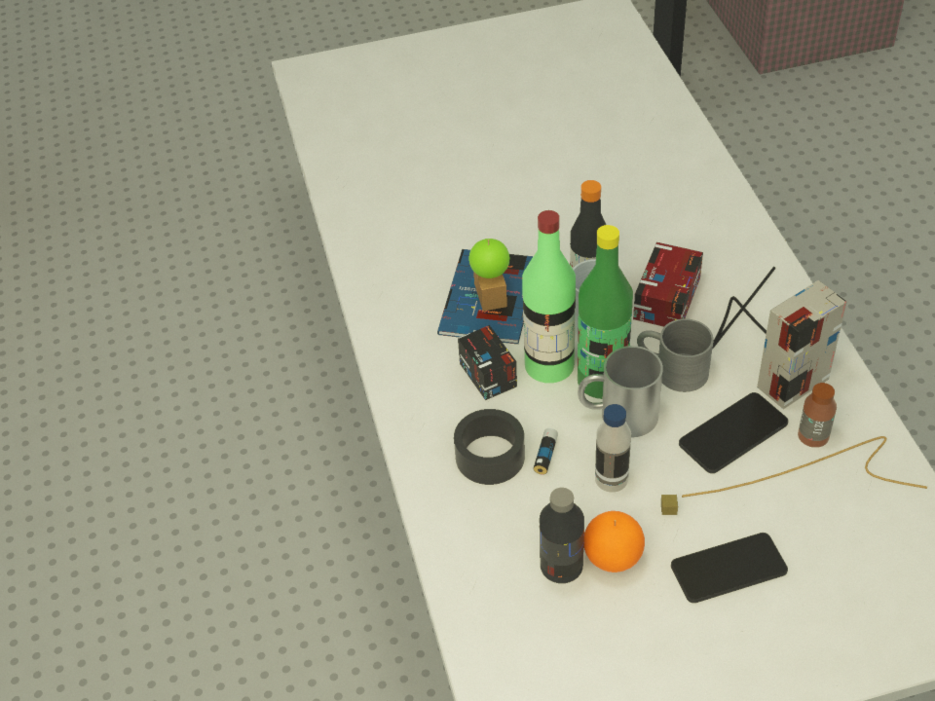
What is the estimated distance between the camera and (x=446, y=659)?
5.517ft

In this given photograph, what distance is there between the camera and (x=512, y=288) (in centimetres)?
211.1

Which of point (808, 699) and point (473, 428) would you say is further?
point (473, 428)

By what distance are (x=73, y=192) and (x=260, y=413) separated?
91.7cm

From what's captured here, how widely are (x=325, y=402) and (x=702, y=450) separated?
1099 mm

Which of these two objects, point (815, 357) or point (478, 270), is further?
point (478, 270)

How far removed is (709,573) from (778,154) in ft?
5.743

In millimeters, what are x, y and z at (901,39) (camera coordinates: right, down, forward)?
(1165, -836, 3535)

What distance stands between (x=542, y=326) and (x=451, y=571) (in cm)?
37.8

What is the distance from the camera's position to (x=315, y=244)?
3.104 metres

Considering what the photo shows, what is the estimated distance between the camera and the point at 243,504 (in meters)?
2.605

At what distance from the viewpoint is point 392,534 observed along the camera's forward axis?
2539 mm

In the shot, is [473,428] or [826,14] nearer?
[473,428]

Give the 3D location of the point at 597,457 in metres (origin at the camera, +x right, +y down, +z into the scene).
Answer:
(0.179, 0.147, 1.809)

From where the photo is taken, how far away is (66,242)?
3.152 meters

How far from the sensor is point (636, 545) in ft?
5.624

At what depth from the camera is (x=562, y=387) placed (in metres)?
1.978

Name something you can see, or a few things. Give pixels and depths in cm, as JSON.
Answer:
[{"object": "block", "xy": [669, 504], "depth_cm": 180.0}, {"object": "battery", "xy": [545, 451], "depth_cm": 187.3}]
